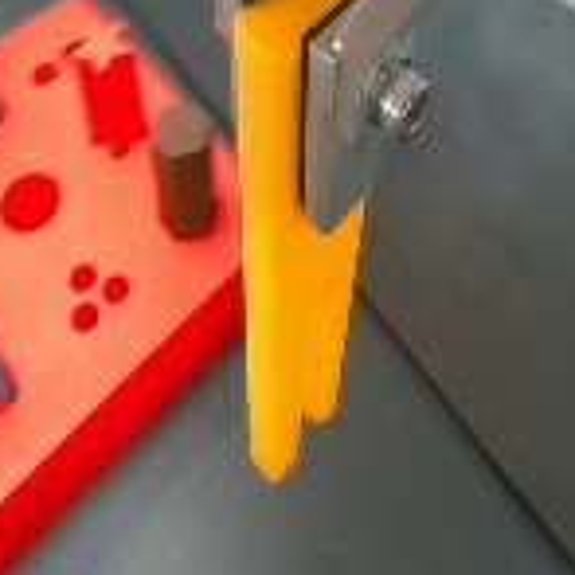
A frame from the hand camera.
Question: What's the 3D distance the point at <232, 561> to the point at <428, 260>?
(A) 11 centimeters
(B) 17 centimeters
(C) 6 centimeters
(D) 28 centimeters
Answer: B

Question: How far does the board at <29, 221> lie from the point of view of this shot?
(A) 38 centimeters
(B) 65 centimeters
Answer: A

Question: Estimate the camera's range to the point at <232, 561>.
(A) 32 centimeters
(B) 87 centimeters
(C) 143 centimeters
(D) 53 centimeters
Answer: A

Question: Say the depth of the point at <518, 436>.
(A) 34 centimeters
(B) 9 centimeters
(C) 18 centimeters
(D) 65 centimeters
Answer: A

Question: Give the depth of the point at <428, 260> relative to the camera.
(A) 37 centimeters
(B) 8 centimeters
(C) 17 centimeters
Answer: A

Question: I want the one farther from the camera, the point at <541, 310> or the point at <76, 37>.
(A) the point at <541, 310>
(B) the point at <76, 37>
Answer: B

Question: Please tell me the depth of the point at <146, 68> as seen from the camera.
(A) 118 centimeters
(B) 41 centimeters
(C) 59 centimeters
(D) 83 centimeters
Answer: B

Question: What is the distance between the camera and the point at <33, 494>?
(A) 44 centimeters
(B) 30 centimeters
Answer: B

